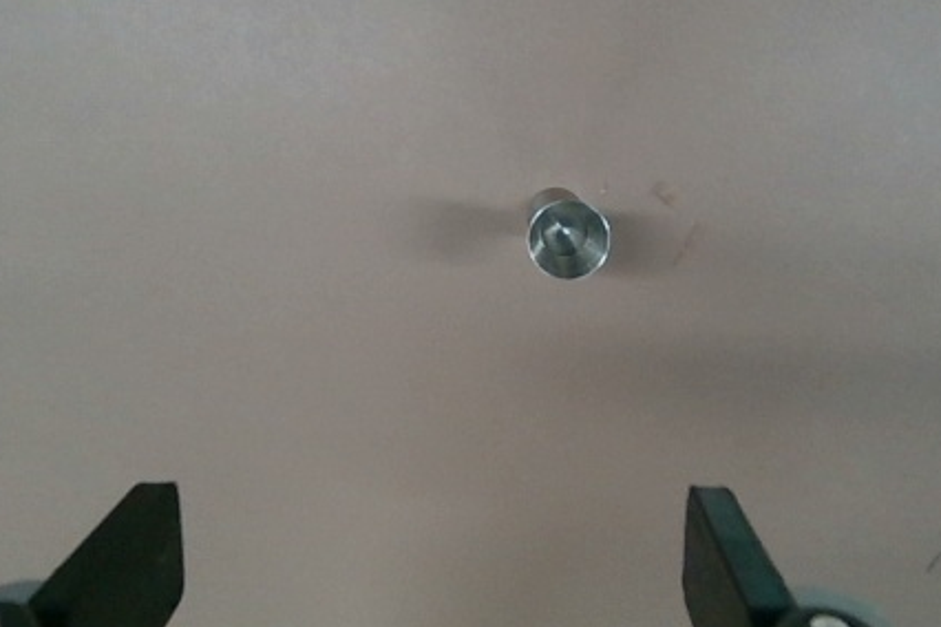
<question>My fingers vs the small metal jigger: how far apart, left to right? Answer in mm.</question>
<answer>right: 58</answer>
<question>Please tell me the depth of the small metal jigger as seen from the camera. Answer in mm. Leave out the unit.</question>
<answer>504</answer>
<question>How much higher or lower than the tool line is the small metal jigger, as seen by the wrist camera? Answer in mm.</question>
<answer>up: 20</answer>
